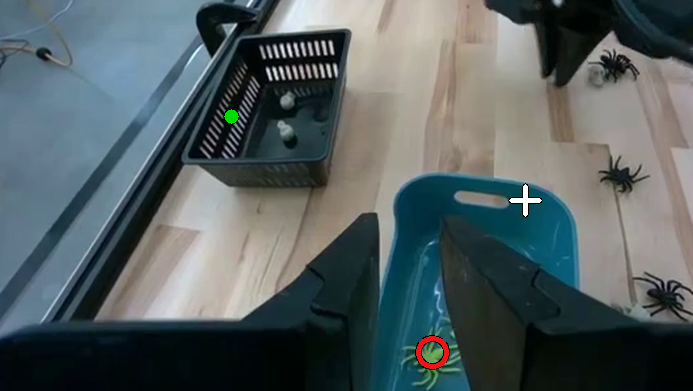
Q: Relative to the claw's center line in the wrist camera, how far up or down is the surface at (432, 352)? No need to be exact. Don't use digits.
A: down fourteen centimetres
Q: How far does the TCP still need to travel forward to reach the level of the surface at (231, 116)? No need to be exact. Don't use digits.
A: twenty-seven centimetres
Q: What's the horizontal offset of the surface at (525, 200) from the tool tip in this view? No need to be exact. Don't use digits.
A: right eight centimetres
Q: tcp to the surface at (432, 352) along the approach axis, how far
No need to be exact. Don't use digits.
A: ten centimetres
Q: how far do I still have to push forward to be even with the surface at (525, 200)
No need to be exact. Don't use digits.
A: fourteen centimetres
